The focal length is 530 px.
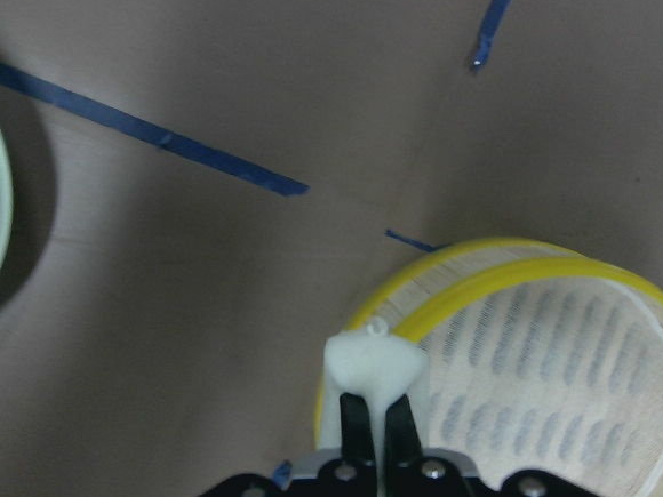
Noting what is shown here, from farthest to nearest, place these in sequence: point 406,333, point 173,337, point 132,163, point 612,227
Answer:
point 612,227
point 173,337
point 132,163
point 406,333

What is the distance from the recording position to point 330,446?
162mm

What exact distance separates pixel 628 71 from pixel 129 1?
10.97 inches

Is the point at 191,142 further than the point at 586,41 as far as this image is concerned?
No

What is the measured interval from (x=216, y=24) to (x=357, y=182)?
0.359 ft

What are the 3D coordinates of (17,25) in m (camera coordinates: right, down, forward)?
(-0.152, -0.108, 0.254)

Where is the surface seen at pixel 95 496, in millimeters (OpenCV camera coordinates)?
(-137, 144, 308)

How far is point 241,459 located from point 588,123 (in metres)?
0.286

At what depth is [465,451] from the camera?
0.296m

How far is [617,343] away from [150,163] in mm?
277

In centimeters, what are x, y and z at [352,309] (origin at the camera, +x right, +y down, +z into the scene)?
(1.2, 3.5, 31.0)

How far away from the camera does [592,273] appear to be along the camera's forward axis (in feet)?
0.866

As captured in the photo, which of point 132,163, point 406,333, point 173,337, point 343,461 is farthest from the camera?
point 173,337

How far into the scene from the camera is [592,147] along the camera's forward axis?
0.314 m

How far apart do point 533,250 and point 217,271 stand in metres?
0.173

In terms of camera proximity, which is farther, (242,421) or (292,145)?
(242,421)

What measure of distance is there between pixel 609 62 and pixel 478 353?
0.185 m

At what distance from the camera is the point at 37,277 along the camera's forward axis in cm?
27.8

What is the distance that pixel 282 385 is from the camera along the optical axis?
313 mm

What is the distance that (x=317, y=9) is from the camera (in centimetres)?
27.5

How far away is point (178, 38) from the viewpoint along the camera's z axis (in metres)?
0.267

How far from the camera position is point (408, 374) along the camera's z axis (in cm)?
15.8

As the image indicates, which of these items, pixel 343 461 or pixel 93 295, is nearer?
pixel 343 461
